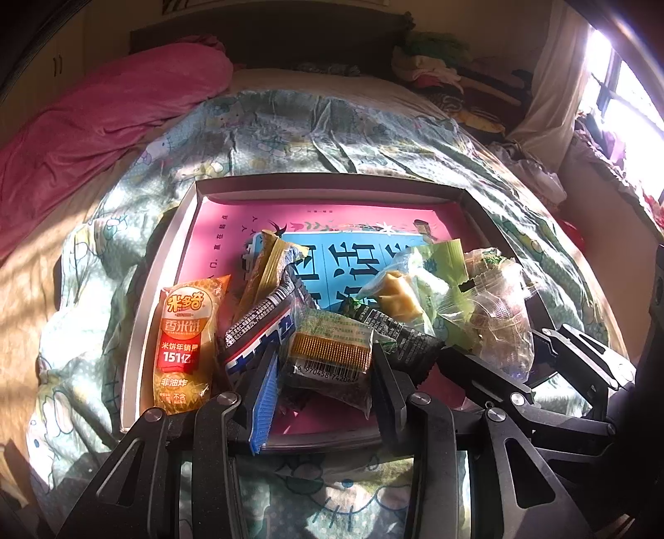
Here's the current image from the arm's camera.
Question: Which of the surface at (401, 329) and the green packet at (332, 348) is the camera farther from? Use a full sentence.
Answer: Between the surface at (401, 329) and the green packet at (332, 348), the object deeper in the scene is the surface at (401, 329).

Question: Which of the surface at (125, 151) and the surface at (471, 205) is the camera farther from? Use a full sentence.
Answer: Between the surface at (125, 151) and the surface at (471, 205), the object deeper in the scene is the surface at (125, 151).

Question: Which of the surface at (328, 330) and the surface at (497, 214) is the camera farther from? Use a full sentence.
Answer: Between the surface at (328, 330) and the surface at (497, 214), the object deeper in the scene is the surface at (497, 214).

Question: Which of the surface at (320, 221) and the surface at (146, 371) is the camera farther from? Use a full sentence.
Answer: Between the surface at (320, 221) and the surface at (146, 371), the object deeper in the scene is the surface at (320, 221).

Question: How far does the green packet at (332, 348) sit from the surface at (401, 329)? Use a full sentence.
Answer: Measured point to point, the surface at (401, 329) and the green packet at (332, 348) are 52 millimetres apart.

Question: What's the as-the-crow-flies distance from the surface at (125, 151) to the surface at (146, 371)? Use a full sentence.
Answer: From the surface at (125, 151) to the surface at (146, 371) it is 527 millimetres.

Question: How far are the surface at (471, 205) and the surface at (497, 214) from each other? Use a full sentence.
Answer: A string stretched from the surface at (471, 205) to the surface at (497, 214) would measure 56 millimetres.

